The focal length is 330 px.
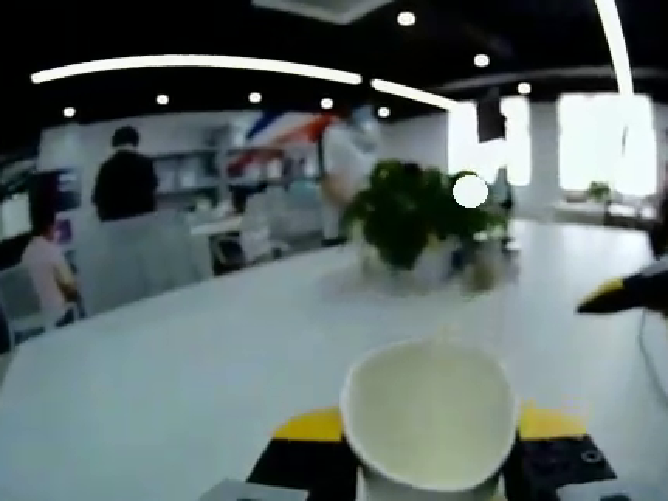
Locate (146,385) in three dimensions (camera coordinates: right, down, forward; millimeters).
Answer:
(-318, 201, 439)

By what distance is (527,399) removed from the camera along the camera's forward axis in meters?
0.306

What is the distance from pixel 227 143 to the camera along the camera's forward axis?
5.010m

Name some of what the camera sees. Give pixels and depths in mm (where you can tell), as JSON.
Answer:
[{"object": "white counter", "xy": [155, 400], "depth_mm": 398}, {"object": "white paper cup", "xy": [428, 458]}, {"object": "potted green plant", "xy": [419, 210], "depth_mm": 664}]

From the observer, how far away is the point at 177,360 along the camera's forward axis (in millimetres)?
516

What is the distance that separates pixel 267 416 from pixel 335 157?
1.322 metres

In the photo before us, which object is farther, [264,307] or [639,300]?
[264,307]

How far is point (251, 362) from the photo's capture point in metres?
0.496

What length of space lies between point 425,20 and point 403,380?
3959 mm

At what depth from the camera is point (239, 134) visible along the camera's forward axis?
512.5cm

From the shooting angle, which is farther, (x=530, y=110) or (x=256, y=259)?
(x=530, y=110)

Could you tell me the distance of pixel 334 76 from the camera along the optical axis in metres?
4.000

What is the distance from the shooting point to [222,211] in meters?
5.030

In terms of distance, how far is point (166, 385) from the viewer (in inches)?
17.26

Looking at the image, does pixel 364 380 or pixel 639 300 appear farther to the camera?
pixel 639 300

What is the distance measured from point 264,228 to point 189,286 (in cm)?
165.3

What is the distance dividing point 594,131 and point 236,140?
5.704 meters

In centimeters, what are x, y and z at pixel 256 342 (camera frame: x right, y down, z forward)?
(-14.5, 15.9, 57.0)
